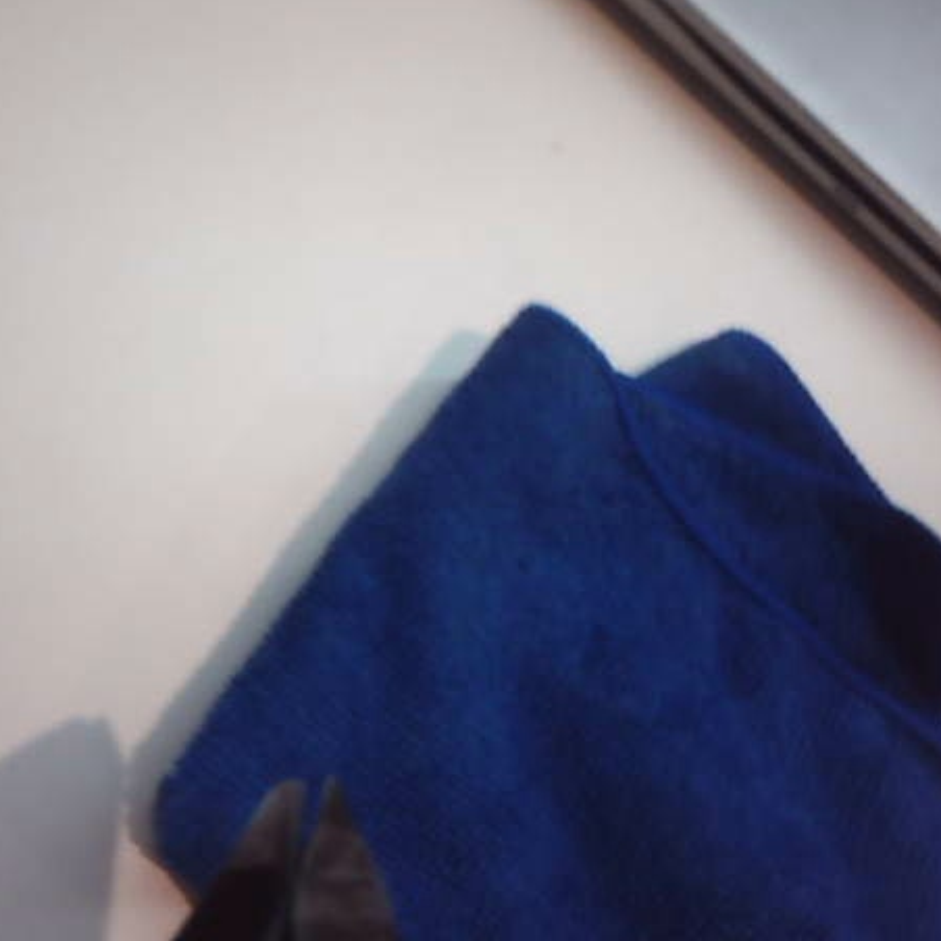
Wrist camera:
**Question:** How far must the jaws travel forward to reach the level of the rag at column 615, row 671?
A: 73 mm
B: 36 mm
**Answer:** A

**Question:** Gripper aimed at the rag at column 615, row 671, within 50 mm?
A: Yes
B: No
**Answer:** B

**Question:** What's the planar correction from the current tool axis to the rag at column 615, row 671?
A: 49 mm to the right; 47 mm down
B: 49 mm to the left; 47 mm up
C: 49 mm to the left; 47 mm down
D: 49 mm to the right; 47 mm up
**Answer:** A

